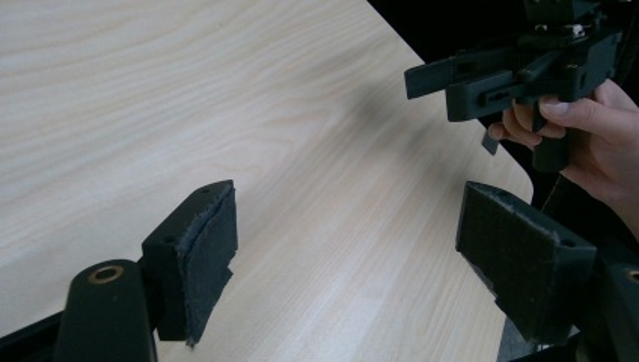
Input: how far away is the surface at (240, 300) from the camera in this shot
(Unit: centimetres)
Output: The depth is 18.1 cm.
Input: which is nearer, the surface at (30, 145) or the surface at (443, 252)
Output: The surface at (30, 145) is closer.
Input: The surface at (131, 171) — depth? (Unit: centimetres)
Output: About 18.4 cm.
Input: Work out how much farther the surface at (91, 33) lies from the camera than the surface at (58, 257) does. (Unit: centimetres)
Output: Something like 6.0 cm.
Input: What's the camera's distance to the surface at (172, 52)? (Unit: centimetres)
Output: It's about 23.6 cm away.
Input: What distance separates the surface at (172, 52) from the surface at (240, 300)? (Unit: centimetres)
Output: My estimate is 18.0 cm.
